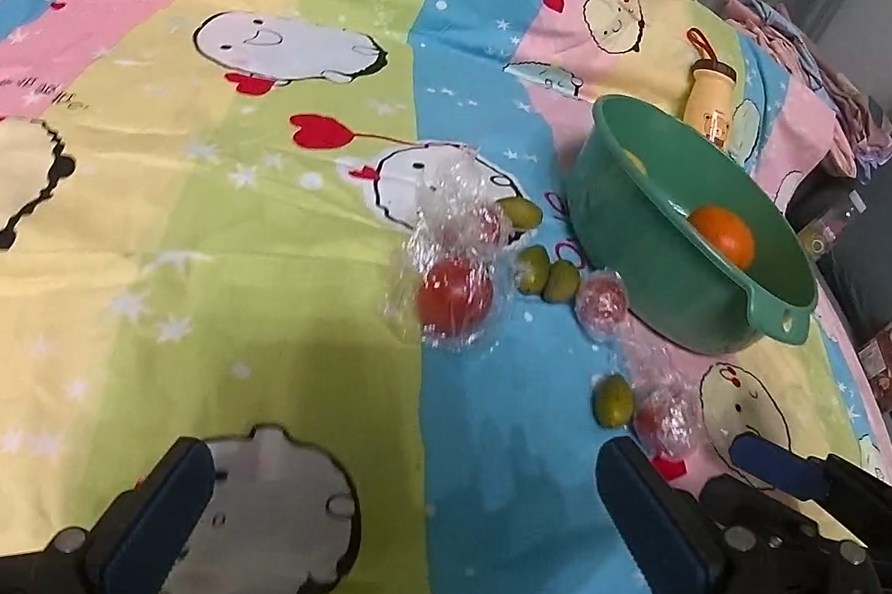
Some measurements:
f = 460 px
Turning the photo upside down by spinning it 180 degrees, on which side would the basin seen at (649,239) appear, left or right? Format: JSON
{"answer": "left"}
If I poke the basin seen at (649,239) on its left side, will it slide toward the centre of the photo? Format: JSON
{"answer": "no"}
